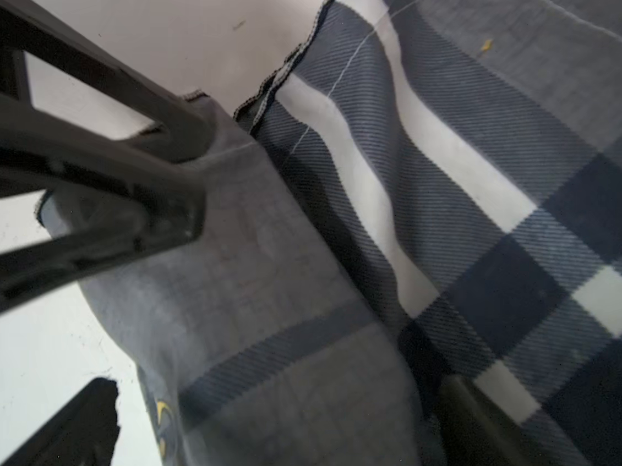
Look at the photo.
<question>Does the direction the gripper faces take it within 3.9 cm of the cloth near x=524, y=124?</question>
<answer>no</answer>
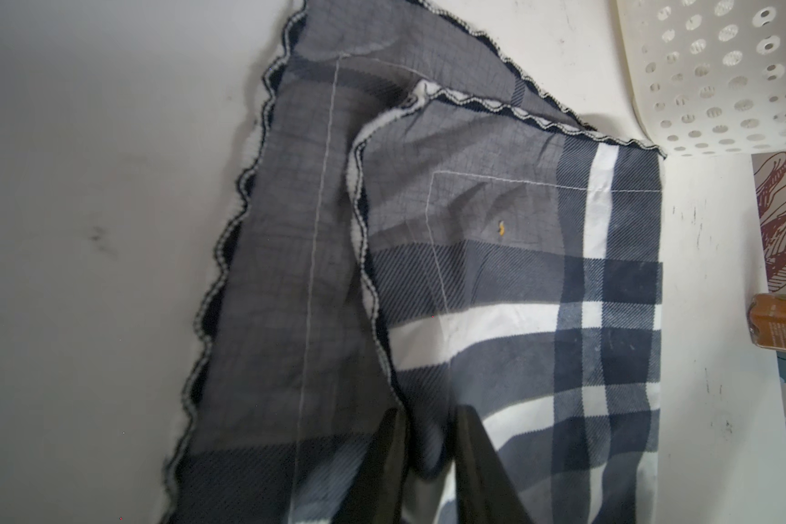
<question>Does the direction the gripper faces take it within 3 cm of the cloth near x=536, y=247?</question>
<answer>no</answer>
